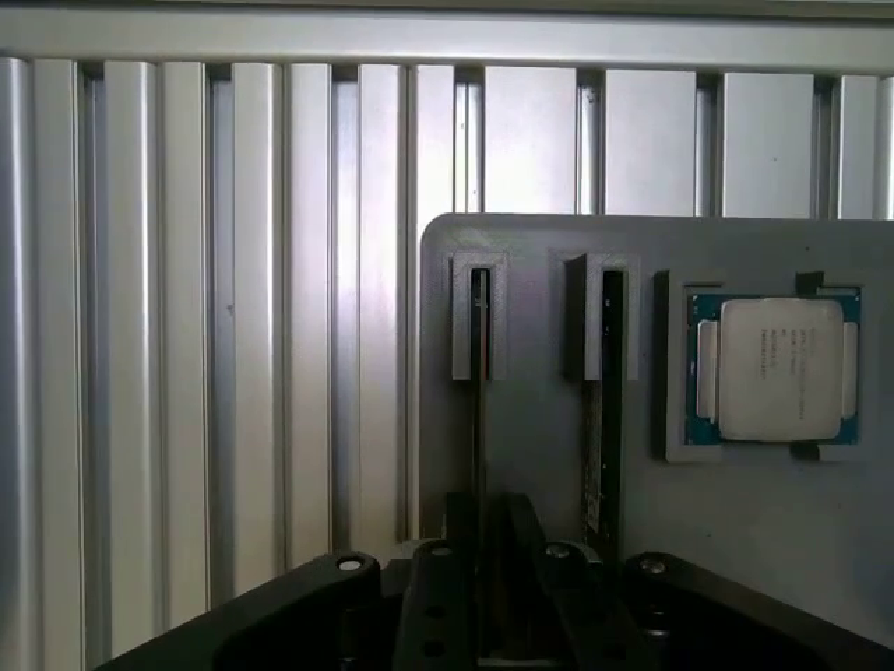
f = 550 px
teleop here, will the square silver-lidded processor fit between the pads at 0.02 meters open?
No
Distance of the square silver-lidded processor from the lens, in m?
0.161 meters
